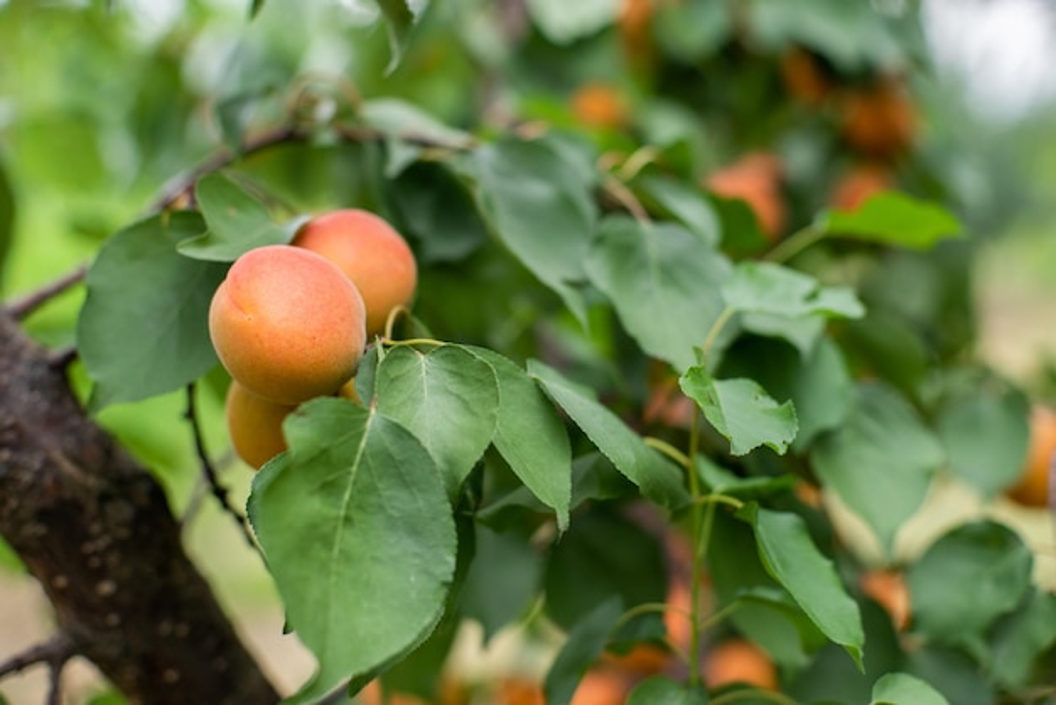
the apricot at (x=287, y=324) aperture needed (cm): 4
lens-to-apricot at (x=287, y=324) distance (cm): 47
distance from camera to the green leaf at (x=147, y=312) (cm): 54
